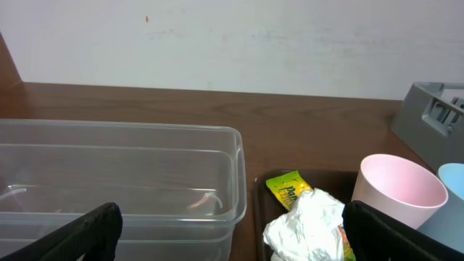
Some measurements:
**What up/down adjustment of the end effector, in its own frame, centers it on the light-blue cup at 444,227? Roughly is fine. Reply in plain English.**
For the arm to point straight at the light-blue cup at 444,227, its up/down shift in the end effector's frame is 12 centimetres down.

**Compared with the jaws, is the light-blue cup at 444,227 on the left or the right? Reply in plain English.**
Compared with the jaws, the light-blue cup at 444,227 is off to the right.

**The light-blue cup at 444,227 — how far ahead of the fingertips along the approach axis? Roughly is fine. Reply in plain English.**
Along where the gripper points, the separation between its tips and the light-blue cup at 444,227 is 10 centimetres.

